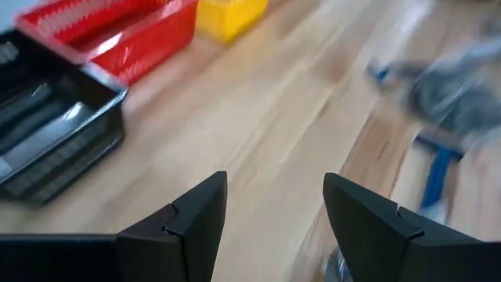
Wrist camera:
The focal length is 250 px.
[request] Which way is the blue toothbrush at (434, 174) from the gripper, left or right? Tell me briefly.
[reply] To grasp the blue toothbrush at (434, 174), the jaws have to slide right.
[request] Depth of the blue toothbrush at (434, 174) from the viewer? Tell me briefly.
[reply] The blue toothbrush at (434, 174) is at a depth of 20.7 centimeters.
